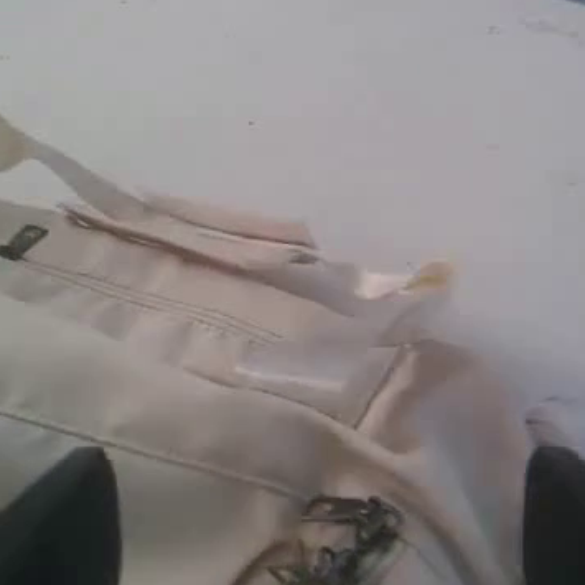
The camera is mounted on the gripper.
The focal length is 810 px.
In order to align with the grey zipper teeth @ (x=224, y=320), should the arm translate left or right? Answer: Left
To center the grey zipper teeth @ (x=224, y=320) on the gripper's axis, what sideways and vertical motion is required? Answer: Left: 4.0 cm, down: 7.0 cm
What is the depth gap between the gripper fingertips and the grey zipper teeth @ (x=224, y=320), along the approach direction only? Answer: Approximately 25.0 cm
